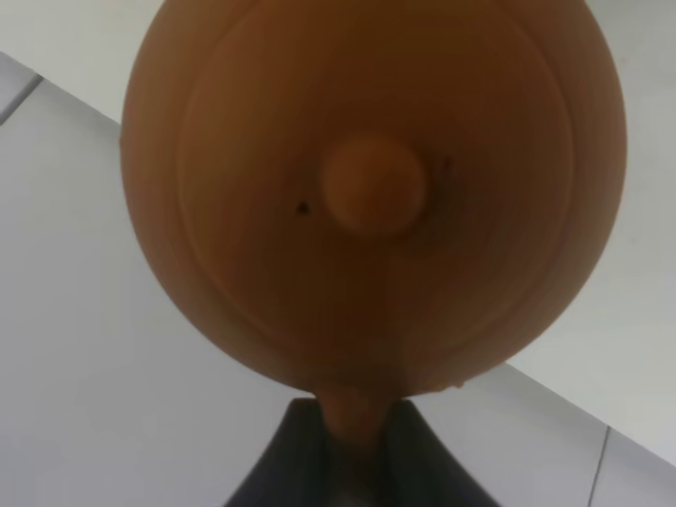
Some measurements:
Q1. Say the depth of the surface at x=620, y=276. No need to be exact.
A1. It's roughly 0.28 m from the lens.

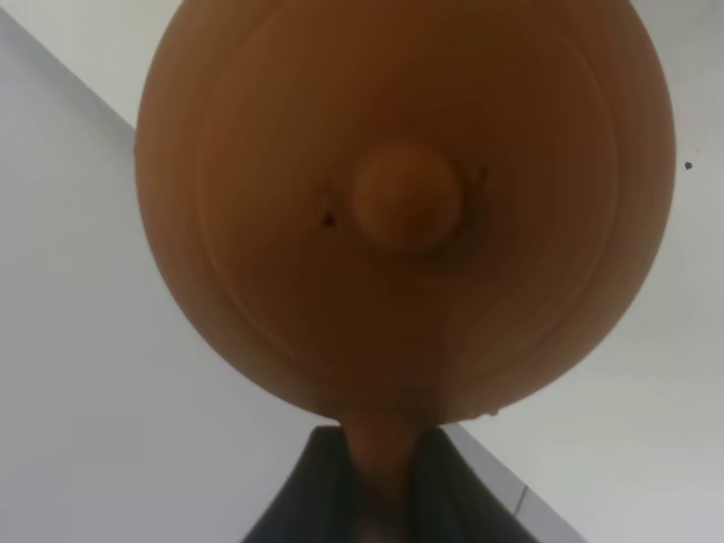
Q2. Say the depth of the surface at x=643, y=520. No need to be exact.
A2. It's roughly 0.34 m from the lens.

